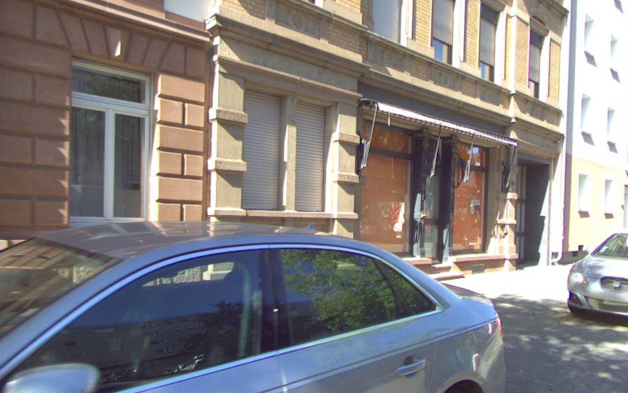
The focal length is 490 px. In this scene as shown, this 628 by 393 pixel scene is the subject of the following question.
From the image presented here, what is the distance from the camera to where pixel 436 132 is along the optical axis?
41.7 ft

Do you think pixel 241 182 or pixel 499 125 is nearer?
pixel 241 182

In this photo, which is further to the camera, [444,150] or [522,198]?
[522,198]

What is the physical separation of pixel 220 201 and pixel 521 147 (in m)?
10.9

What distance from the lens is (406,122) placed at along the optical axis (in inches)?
454

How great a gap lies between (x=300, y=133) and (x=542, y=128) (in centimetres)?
983

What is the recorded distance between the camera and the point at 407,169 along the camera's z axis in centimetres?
1220

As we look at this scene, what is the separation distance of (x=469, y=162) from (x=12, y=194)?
10.4 m

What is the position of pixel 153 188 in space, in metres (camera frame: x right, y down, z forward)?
(-2.43, -0.12, 7.25)

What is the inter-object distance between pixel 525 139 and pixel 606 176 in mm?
7269

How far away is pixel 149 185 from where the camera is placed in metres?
7.32

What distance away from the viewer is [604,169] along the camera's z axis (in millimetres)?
19789

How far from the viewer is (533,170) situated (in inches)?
681

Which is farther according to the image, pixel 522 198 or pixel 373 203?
pixel 522 198

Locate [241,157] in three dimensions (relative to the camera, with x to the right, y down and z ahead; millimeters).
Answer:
(-1218, -617, 8098)

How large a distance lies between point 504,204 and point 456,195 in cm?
282

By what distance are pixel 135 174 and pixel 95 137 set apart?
0.83 m

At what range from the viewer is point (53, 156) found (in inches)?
243

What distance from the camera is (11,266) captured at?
178 centimetres

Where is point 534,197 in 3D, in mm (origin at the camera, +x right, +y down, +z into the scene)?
(7581, 46, 17245)

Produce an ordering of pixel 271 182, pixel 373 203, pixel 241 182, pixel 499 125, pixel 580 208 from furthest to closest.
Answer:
1. pixel 580 208
2. pixel 499 125
3. pixel 373 203
4. pixel 271 182
5. pixel 241 182

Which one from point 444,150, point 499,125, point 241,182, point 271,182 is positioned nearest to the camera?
point 241,182

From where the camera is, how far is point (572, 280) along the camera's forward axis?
25.8 ft
